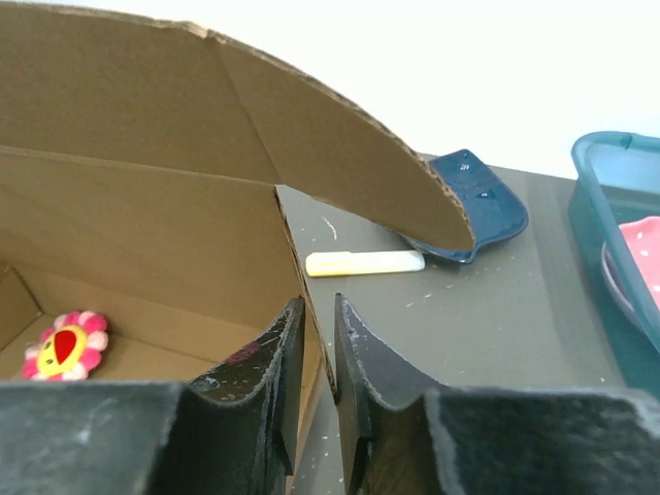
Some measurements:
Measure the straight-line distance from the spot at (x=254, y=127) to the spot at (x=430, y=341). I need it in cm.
29.1
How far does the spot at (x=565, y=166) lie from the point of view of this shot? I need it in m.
0.573
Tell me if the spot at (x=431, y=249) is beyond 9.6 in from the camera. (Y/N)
Y
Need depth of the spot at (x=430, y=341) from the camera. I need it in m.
0.352
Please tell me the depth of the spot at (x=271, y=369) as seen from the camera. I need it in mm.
83
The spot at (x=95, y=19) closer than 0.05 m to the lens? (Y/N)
N
